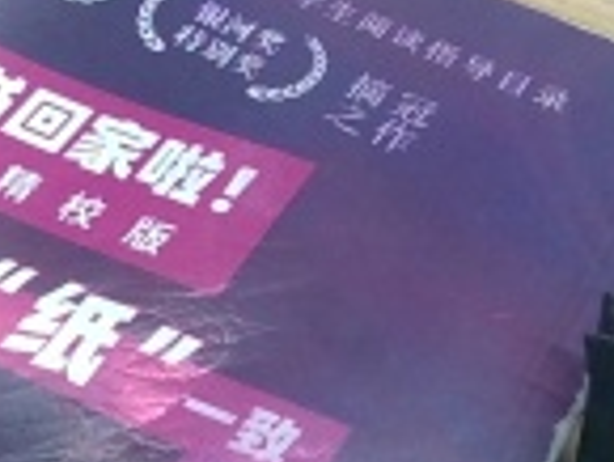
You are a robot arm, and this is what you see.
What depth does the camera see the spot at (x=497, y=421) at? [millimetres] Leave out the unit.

103

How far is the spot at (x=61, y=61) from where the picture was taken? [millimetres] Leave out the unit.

129

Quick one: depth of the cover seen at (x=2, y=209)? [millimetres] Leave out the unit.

114

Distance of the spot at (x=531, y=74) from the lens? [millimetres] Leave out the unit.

132

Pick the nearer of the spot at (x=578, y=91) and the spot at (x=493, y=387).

spot at (x=493, y=387)

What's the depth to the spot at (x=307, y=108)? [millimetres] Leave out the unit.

126

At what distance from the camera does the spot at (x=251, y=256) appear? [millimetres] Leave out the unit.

113

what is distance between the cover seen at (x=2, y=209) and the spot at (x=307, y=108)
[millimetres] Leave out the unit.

43

